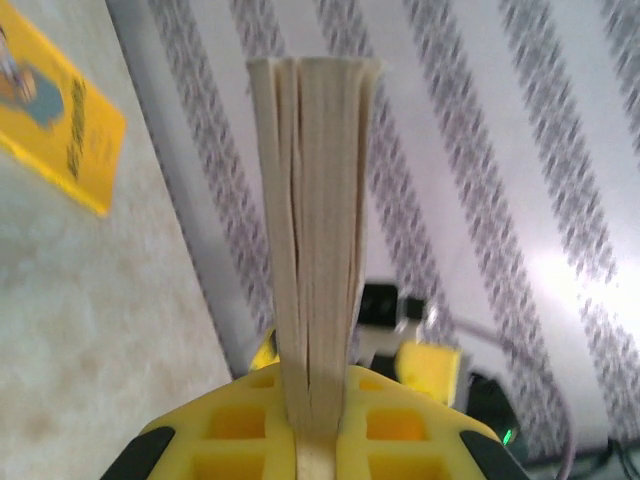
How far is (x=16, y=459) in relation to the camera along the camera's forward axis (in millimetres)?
276

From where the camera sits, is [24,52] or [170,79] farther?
[170,79]

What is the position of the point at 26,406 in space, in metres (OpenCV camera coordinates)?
(-0.216, 0.123, 0.293)

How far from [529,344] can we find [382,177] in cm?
37.5

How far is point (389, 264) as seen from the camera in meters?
0.67

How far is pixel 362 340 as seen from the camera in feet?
1.07

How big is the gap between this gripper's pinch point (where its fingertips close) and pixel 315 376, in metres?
0.03

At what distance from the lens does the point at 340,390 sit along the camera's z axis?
66 millimetres

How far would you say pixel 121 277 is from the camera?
0.45 meters

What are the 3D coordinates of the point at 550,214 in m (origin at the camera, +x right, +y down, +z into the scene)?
(0.381, -0.046, 0.627)

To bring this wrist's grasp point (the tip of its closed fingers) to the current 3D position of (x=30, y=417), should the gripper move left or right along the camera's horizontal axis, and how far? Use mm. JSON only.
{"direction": "left", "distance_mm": 215}

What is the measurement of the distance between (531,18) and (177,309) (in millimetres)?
683

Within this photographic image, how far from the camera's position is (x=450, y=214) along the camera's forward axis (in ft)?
2.12

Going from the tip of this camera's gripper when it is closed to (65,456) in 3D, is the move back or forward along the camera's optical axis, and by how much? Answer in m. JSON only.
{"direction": "forward", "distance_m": 0.219}

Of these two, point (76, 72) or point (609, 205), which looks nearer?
point (76, 72)

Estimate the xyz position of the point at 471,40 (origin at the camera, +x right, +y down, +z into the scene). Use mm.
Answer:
(248, -318, 611)

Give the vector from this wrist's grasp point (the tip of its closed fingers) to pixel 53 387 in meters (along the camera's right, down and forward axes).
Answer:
(-0.215, 0.084, 0.226)

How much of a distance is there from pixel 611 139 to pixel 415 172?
11.87 inches

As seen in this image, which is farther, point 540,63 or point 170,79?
point 170,79

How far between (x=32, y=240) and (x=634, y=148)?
2.626ft

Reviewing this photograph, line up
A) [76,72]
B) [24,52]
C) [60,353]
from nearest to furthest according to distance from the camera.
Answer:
[60,353]
[24,52]
[76,72]

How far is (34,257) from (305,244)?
369mm

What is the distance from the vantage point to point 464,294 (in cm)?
66.0

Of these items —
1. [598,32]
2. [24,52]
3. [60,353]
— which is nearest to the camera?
[60,353]

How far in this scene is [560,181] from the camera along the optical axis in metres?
0.62

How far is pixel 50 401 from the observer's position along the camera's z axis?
31.4cm

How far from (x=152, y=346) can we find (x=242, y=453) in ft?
1.48
